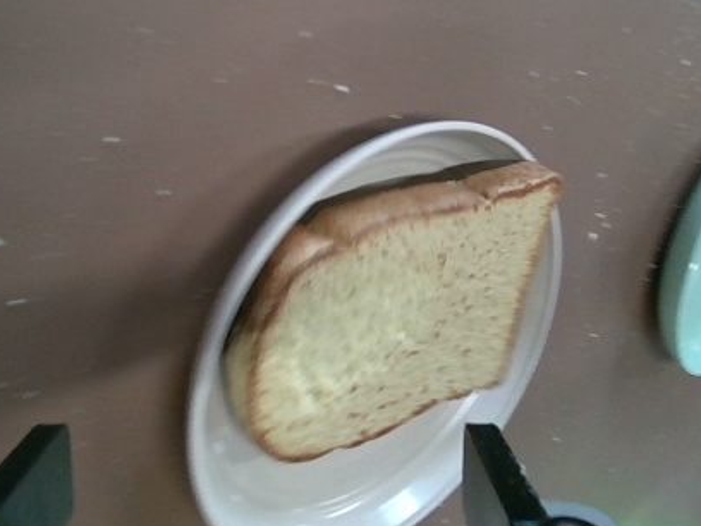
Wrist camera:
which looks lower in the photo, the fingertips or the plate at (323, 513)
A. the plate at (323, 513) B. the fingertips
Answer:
A. the plate at (323, 513)
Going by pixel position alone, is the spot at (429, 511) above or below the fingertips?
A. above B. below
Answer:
B. below
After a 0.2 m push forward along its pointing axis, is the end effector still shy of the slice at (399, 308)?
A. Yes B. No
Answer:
B. No
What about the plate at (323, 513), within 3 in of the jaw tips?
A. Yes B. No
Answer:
B. No
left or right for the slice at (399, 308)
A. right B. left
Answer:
A. right
